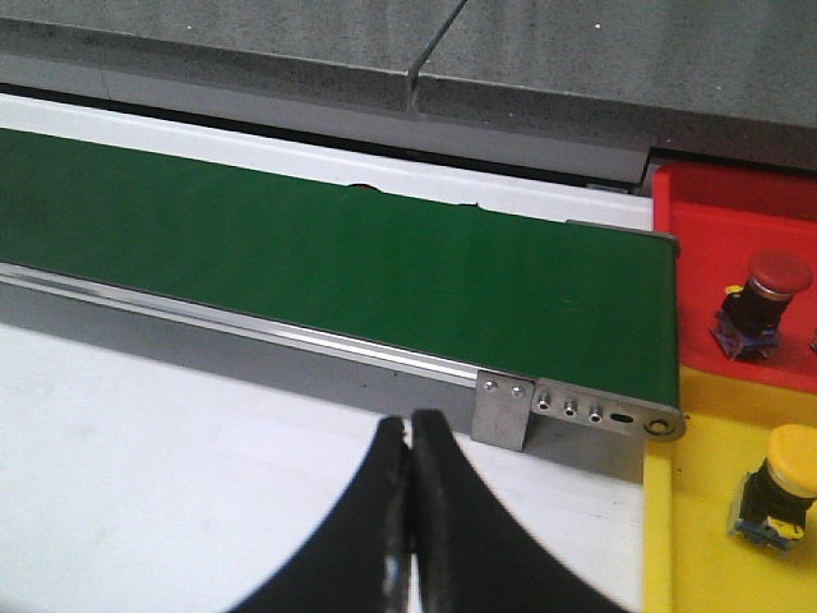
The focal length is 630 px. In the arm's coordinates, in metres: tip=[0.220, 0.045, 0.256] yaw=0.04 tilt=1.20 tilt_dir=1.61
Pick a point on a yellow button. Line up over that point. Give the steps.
Yellow button: pixel (793, 443)
Spot straight below the gripper: below the picture
Error right in the picture ≈ 0.184 m
Error up in the picture ≈ 0.117 m
Picture right, in the arm's axes = (cos(yaw), sin(yaw)) = (cos(0.04), sin(0.04)) = (0.999, 0.040)
Picture up, in the arm's axes = (-sin(yaw), cos(yaw)) = (-0.040, 0.999)
Move = error right × picture right + error up × picture up = 0.184 × (0.999, 0.040) + 0.117 × (-0.040, 0.999) = (0.179, 0.124) m
Goal = tip + move = (0.220, 0.045) + (0.179, 0.124) = (0.399, 0.169) m
Distance to move = √(0.179² + 0.124²) = 0.218 m
Lined up before the move (within 0.02 m)? 0.218 ≥ 0.02, so no
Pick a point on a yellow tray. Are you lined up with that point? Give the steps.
Yellow tray: pixel (702, 568)
Spot straight below the gripper: below the picture
Error right in the picture ≈ 0.150 m
Error up in the picture ≈ 0.090 m
Picture right, in the arm's axes = (cos(yaw), sin(yaw)) = (cos(0.04), sin(0.04)) = (0.999, 0.040)
Picture up, in the arm's axes = (-sin(yaw), cos(yaw)) = (-0.040, 0.999)
Move = error right × picture right + error up × picture up = 0.150 × (0.999, 0.040) + 0.090 × (-0.040, 0.999) = (0.146, 0.096) m
Goal = tip + move = (0.220, 0.045) + (0.146, 0.096) = (0.366, 0.141) m
Distance to move = √(0.146² + 0.096²) = 0.175 m
Lined up (within 0.02 m)? 0.175 ≥ 0.02, so no
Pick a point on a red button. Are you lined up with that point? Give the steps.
Red button: pixel (779, 268)
Spot straight below the gripper: below the picture
Error right in the picture ≈ 0.231 m
Error up in the picture ≈ 0.245 m
Picture right, in the arm's axes = (cos(yaw), sin(yaw)) = (cos(0.04), sin(0.04)) = (0.999, 0.040)
Picture up, in the arm's axes = (-sin(yaw), cos(yaw)) = (-0.040, 0.999)
Move = error right × picture right + error up × picture up = 0.231 × (0.999, 0.040) + 0.245 × (-0.040, 0.999) = (0.221, 0.254) m
Goal = tip + move = (0.220, 0.045) + (0.221, 0.254) = (0.441, 0.299) m
Distance to move = √(0.221² + 0.254²) = 0.337 m
Lined up (within 0.02 m)? 0.337 ≥ 0.02, so no
